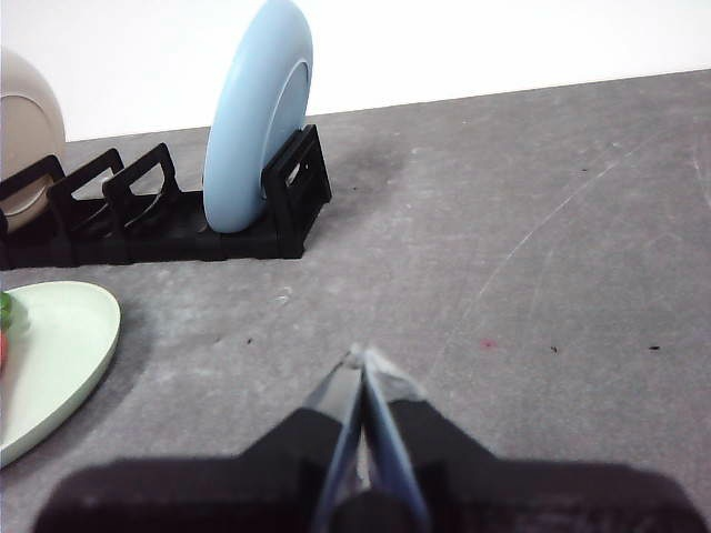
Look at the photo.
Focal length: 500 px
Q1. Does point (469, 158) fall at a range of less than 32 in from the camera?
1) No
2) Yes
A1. 2

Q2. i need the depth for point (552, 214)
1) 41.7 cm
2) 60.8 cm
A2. 1

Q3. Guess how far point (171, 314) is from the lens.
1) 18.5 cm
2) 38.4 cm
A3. 2

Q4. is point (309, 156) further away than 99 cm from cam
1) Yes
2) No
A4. 2

